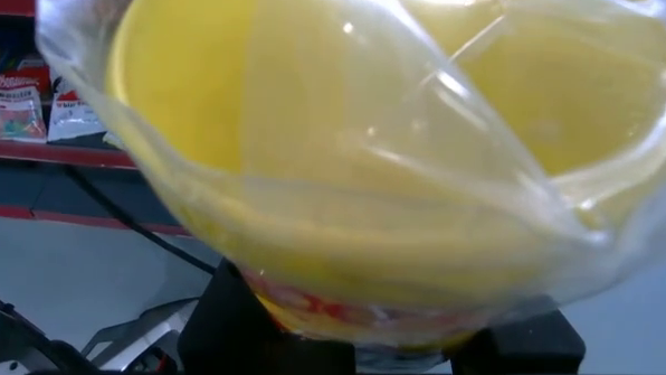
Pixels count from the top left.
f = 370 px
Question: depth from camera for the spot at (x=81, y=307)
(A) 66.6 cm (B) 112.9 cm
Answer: B

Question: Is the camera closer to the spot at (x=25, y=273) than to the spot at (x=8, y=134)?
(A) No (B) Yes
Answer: A

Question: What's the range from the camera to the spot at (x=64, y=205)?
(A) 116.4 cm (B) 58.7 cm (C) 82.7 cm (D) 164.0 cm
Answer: A

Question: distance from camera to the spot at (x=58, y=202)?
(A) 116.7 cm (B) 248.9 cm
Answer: A

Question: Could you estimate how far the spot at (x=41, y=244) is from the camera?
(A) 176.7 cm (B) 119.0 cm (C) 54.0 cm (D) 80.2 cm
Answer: B

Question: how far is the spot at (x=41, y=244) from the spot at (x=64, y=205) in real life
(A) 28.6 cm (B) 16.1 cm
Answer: B

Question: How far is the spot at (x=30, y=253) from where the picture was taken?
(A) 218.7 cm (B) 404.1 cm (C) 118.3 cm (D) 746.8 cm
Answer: C

